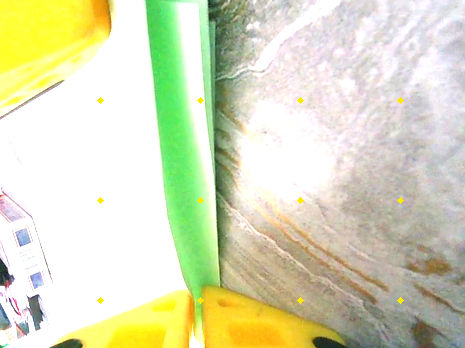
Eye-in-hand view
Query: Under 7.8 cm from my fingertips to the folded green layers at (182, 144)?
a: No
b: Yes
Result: b
